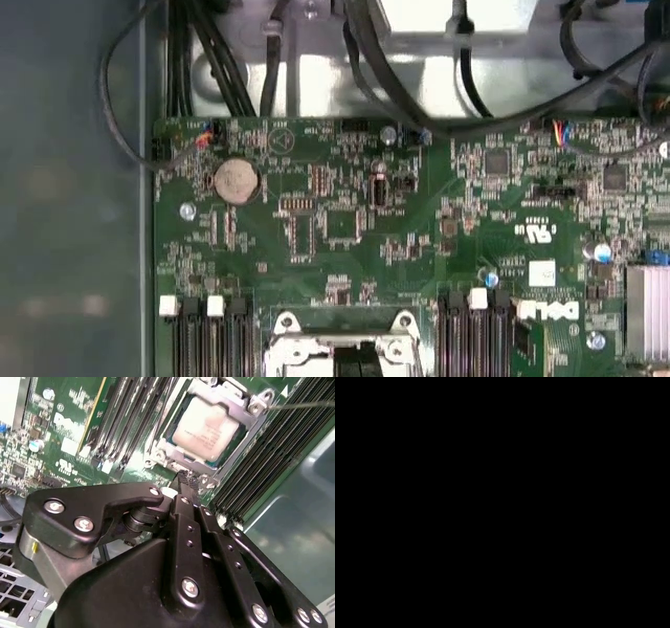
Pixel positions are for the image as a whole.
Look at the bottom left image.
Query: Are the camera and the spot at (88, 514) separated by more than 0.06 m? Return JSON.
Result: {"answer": true}
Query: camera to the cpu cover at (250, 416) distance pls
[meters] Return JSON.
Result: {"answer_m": 0.161}
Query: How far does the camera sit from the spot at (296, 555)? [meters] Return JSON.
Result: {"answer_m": 0.151}
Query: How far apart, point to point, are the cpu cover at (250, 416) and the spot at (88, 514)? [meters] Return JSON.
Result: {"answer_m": 0.145}
